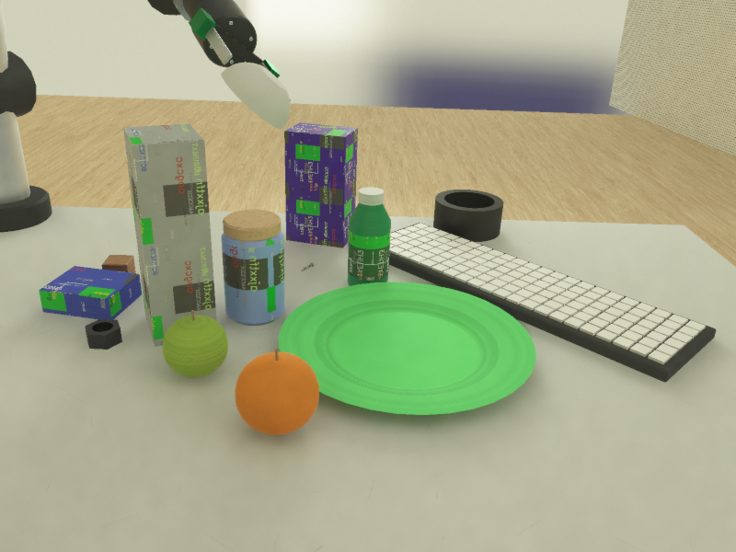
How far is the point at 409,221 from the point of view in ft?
3.455

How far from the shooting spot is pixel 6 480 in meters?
0.508

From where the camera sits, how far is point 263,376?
540 mm

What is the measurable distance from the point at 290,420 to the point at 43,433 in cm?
20.9

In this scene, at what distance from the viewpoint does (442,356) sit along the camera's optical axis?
0.685 meters

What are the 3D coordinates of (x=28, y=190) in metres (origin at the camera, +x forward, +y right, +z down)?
(0.984, -0.500, -0.125)

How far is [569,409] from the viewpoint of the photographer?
61.7cm

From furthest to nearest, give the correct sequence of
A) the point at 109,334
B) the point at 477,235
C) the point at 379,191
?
the point at 477,235 > the point at 379,191 > the point at 109,334

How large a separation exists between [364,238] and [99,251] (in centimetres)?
37.4

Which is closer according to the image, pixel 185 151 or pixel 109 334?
pixel 185 151

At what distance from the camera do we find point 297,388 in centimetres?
54.0

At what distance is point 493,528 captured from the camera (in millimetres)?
483

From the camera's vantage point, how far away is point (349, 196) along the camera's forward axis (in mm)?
934

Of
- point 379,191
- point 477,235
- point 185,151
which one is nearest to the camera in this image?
point 185,151

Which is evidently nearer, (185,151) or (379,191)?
(185,151)

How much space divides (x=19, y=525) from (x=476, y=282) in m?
0.539

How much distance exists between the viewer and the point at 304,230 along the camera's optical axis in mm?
948

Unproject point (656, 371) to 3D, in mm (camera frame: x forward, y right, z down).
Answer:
(665, 286, 95)

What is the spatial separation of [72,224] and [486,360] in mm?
656

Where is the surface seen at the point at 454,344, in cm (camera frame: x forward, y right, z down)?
(70.7, 9.2, 7.2)

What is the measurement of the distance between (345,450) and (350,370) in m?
0.114

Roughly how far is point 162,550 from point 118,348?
0.922 feet

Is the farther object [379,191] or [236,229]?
[379,191]
